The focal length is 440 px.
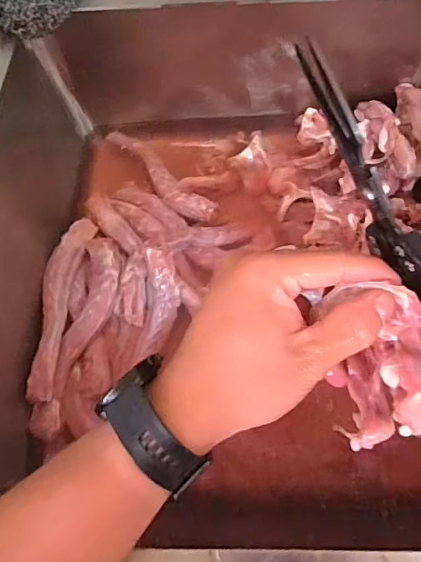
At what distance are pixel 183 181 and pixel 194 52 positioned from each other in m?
0.233

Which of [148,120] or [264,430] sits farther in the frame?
[148,120]

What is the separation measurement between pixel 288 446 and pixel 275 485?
40 millimetres

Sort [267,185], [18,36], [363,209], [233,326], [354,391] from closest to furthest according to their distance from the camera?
[233,326] → [354,391] → [18,36] → [363,209] → [267,185]

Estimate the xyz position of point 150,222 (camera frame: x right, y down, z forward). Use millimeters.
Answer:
(-81, -81, 592)

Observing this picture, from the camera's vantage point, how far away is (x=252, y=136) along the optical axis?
24.70 inches

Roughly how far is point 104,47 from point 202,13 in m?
0.167

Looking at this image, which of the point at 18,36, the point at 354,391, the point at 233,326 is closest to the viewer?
the point at 233,326

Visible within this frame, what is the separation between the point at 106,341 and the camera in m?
0.552

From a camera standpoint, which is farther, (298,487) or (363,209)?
(363,209)

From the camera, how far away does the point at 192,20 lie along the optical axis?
649mm

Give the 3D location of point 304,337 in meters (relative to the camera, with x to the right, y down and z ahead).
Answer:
(0.049, 0.028, 0.238)

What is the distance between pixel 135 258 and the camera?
1.814 ft

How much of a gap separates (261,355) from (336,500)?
332mm

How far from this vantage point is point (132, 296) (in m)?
0.544

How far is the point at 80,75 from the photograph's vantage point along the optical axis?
0.661m

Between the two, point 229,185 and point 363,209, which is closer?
point 363,209

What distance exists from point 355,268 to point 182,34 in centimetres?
58.0

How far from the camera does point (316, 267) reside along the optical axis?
0.239 m

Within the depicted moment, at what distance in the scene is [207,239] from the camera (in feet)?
1.886

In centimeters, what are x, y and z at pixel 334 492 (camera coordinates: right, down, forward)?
(12.8, 21.1, 49.5)

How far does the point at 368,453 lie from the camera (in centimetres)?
49.9

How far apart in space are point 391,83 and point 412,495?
1.648ft
